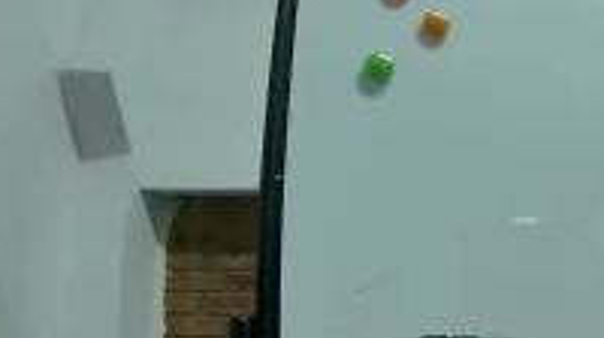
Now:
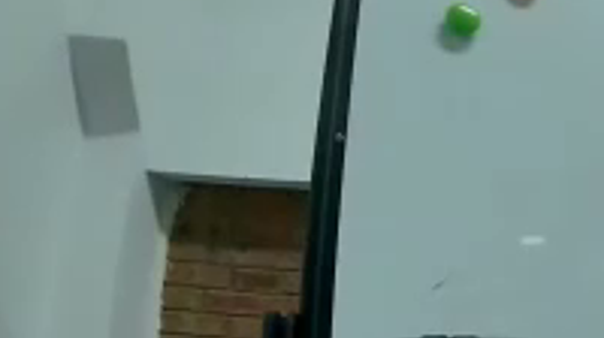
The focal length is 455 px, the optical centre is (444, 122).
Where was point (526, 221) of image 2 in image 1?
[435, 233]
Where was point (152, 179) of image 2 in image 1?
[146, 196]
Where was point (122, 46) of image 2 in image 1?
[107, 76]
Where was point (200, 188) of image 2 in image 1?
[192, 201]
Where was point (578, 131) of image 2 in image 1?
[482, 153]
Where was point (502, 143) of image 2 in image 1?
[414, 169]
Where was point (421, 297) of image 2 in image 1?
[350, 300]
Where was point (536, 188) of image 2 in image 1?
[443, 205]
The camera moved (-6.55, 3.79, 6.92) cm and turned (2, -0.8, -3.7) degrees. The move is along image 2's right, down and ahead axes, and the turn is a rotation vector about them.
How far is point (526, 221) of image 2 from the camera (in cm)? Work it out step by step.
Match in image 1: (435, 233)
Lens distortion: small
With the camera's turn undone = (435, 233) rotated by (-2, 0.8, 3.7) degrees = (434, 249)
Shift in x = 434 - 526 = -92 px
Pixels from centre = 434 - 444 = -10 px
Depth = (focal length * move right - pixels from centre * move ahead) / shift = (455 * (-6.55) - (-10) * 6.92) / (-92) = (-2980.25 - (-69.2)) / (-92) = -2911.05 / (-92) = 31.6 cm
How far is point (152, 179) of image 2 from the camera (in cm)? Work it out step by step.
Match in image 1: (146, 196)
Lens distortion: too large to triangulate
Depth ~ 91.5 cm
